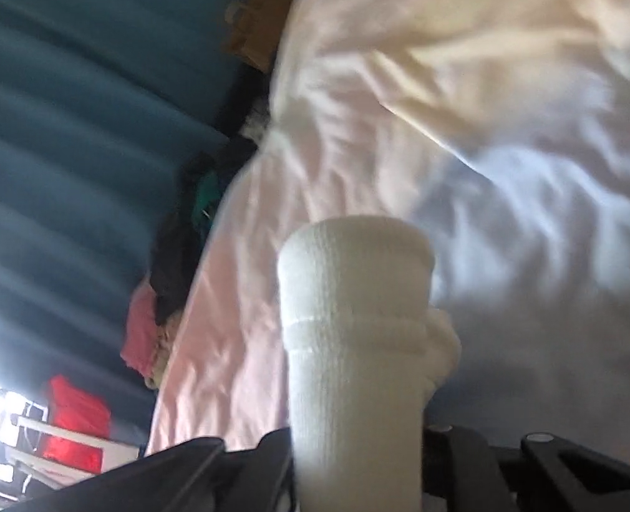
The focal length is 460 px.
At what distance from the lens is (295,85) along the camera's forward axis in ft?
1.991

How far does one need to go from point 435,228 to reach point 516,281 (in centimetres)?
9.3

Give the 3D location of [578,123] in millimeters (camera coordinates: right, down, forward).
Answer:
(147, -79, 227)

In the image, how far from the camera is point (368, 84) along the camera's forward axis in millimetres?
452

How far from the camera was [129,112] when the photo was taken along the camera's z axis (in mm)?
1494

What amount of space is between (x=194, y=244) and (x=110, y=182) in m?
0.491

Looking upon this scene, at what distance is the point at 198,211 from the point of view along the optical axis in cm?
126.8

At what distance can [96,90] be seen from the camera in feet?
4.719

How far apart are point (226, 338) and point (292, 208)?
6.45 inches

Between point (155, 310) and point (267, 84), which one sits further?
point (267, 84)

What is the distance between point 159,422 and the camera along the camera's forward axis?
56.2cm

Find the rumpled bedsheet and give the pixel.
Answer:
(577, 128)

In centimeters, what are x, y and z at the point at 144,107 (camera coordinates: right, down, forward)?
(-60.7, -52.7, 150.8)

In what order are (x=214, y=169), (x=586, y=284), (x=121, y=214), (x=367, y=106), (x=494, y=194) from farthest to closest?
1. (x=121, y=214)
2. (x=214, y=169)
3. (x=367, y=106)
4. (x=494, y=194)
5. (x=586, y=284)

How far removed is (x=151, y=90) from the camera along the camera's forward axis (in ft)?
5.034

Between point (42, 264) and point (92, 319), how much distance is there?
26.3cm

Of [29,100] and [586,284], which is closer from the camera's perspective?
[586,284]

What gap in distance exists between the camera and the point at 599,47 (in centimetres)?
23.8
